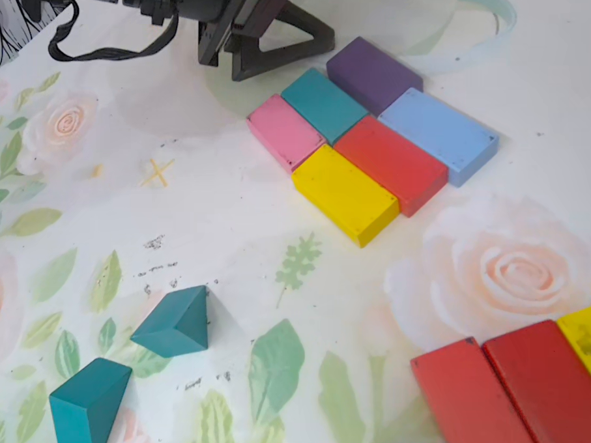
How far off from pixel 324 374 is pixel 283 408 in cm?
2.7

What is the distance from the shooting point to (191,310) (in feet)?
0.813

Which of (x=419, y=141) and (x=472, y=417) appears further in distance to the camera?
(x=419, y=141)

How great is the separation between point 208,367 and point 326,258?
90mm

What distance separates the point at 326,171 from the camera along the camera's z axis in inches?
10.74

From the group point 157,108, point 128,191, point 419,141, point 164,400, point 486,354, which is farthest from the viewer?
point 157,108

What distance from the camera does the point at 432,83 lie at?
30.2cm

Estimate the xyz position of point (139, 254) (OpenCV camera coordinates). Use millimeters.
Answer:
(-113, 23, 298)

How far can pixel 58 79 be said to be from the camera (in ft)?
1.414

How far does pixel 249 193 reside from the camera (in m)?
0.298

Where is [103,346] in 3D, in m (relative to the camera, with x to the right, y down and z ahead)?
(-0.128, 0.078, 0.270)

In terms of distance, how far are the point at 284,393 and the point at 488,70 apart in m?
0.220

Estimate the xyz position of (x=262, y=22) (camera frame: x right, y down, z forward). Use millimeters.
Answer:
(-22, -108, 262)

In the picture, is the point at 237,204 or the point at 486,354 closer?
the point at 486,354

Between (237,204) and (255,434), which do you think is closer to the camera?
(255,434)

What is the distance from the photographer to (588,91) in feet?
0.893

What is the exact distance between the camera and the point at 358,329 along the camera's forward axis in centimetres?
23.8

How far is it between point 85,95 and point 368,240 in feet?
1.024

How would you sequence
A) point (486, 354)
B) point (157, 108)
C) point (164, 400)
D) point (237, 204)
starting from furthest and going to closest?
1. point (157, 108)
2. point (237, 204)
3. point (164, 400)
4. point (486, 354)

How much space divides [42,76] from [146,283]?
30.0 centimetres

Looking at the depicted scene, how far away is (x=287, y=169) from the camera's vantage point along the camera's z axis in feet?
0.958

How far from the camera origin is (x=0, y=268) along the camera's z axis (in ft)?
1.077

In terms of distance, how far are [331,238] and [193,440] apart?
0.435ft
